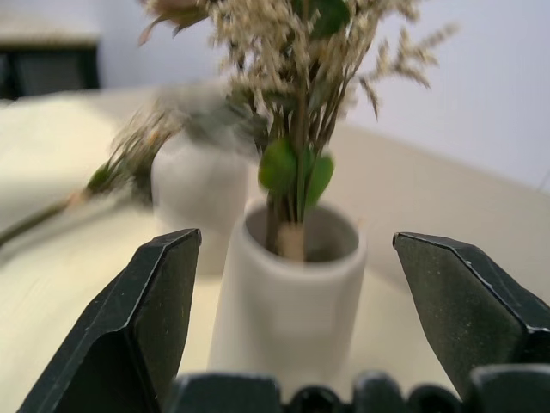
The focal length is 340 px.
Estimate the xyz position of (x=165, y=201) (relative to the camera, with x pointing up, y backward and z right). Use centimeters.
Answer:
(0.3, -27.1, -8.5)

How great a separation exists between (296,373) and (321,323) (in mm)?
32

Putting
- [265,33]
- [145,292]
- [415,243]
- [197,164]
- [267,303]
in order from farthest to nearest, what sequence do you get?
[197,164]
[267,303]
[265,33]
[415,243]
[145,292]

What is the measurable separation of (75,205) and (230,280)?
26.0 centimetres

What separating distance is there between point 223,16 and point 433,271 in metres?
0.102

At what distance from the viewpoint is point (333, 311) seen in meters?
0.137

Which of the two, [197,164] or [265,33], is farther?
[197,164]

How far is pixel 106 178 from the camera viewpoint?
35.6cm

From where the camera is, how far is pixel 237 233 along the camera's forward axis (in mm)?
144

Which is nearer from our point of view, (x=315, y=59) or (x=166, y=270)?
(x=166, y=270)

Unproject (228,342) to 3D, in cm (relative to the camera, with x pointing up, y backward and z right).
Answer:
(-6.7, -16.5, -2.1)

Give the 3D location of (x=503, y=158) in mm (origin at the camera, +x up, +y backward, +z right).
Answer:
(76, -552, 381)

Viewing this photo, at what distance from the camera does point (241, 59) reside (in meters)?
0.121

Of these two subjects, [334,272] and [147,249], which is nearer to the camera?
[147,249]

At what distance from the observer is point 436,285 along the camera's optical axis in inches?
3.21

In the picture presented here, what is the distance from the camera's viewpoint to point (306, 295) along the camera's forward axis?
0.131 meters

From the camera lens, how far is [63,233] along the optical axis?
331 mm

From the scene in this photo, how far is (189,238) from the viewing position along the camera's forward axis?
9.1 cm

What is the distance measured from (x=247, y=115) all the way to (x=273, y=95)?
0.012m

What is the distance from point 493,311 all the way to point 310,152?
0.316 feet

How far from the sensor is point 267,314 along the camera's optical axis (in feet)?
0.459

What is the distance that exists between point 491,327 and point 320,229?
101 mm

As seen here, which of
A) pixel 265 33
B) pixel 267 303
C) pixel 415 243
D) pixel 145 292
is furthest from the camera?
pixel 267 303
